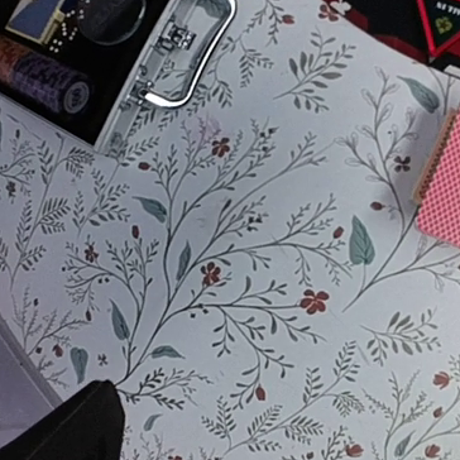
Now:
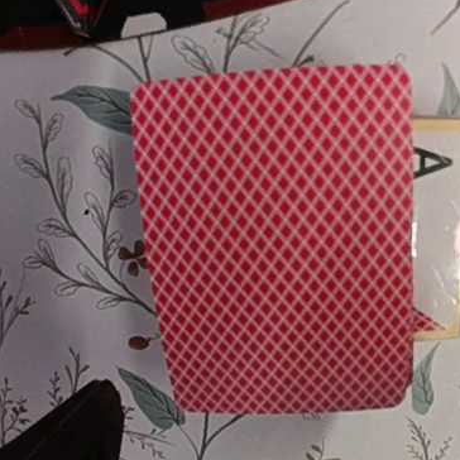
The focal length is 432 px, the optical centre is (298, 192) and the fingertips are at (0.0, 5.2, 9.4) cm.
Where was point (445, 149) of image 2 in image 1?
out of view
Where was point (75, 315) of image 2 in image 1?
[348, 177]
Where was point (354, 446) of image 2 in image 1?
[449, 320]
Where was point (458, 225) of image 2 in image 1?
out of view
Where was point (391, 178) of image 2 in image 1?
out of view
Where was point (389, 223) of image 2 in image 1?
out of view
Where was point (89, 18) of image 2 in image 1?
[435, 56]
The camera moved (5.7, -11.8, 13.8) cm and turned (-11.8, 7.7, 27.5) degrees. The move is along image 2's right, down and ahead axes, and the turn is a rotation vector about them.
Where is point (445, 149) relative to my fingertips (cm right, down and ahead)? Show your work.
Match in image 1: out of view, so can't triangulate
Depth ≈ 10.9 cm
Right of the camera ≈ 3.9 cm
Down from the camera ≈ -1.1 cm
From the fingertips = (right, down, depth) - fingertips = (3.9, -1.1, 10.9) - (0.0, 5.2, 9.4) = (3.9, -6.3, 1.5) cm
Would the fingertips close on that exact spot? no
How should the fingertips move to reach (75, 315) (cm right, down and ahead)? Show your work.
Match in image 1: (348, 177)
Lens distortion: too large to triangulate
Depth ≈ 14.1 cm
Right of the camera ≈ -8.3 cm
Down from the camera ≈ 4.6 cm
From the fingertips = (right, down, depth) - fingertips = (-8.3, 4.6, 14.1) - (0.0, 5.2, 9.4) = (-8.3, -0.6, 4.7) cm
Would the fingertips close on that exact spot? no
